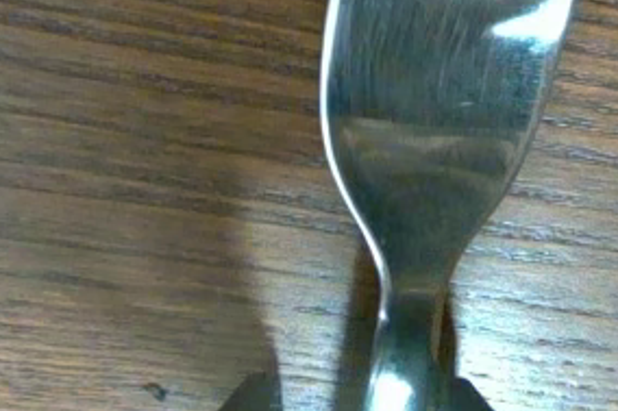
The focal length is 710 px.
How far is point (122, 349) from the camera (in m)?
0.093
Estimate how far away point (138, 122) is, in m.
0.082
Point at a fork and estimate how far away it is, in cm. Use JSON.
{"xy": [447, 7], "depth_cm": 7.6}
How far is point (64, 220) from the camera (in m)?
0.086
